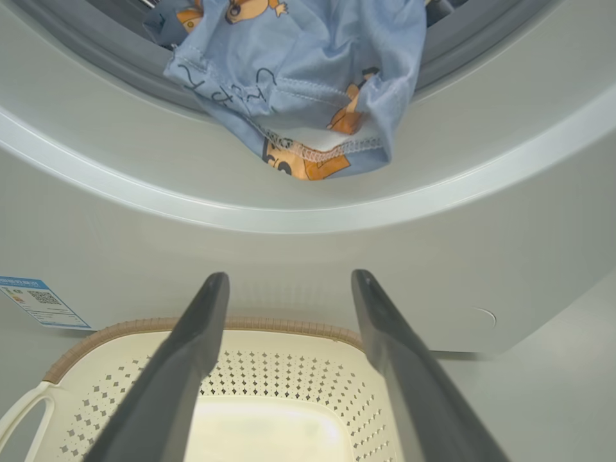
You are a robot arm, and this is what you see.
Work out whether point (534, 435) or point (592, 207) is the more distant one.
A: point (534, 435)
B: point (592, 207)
A: point (534, 435)
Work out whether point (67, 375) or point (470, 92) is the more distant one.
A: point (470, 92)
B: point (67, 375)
B: point (67, 375)
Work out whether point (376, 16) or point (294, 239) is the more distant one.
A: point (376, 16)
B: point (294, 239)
B: point (294, 239)
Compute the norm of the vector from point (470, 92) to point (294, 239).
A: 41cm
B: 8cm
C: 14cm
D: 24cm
C: 14cm
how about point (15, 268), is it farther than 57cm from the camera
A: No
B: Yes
A: No
